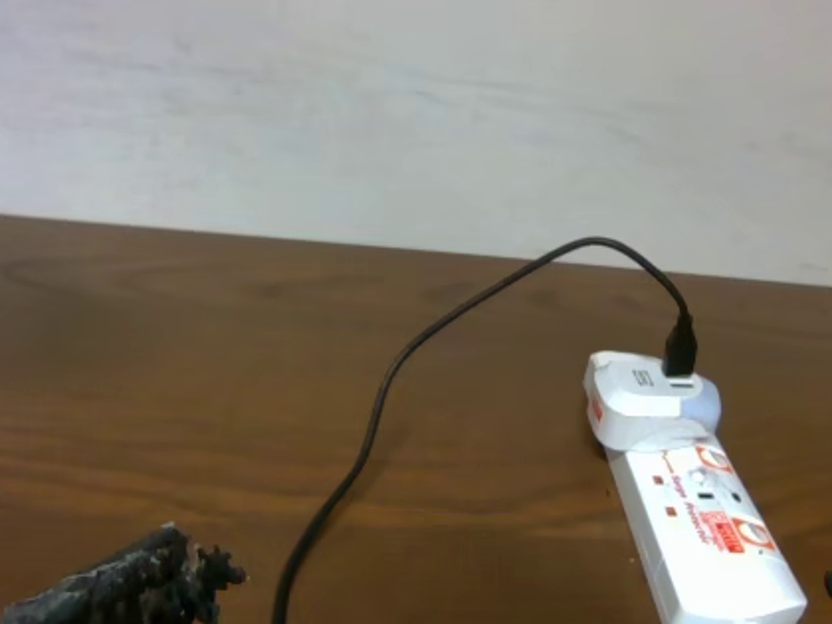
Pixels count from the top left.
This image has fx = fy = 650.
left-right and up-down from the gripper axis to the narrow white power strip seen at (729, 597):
Right 4 inches; down 5 inches
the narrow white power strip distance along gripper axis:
5 inches
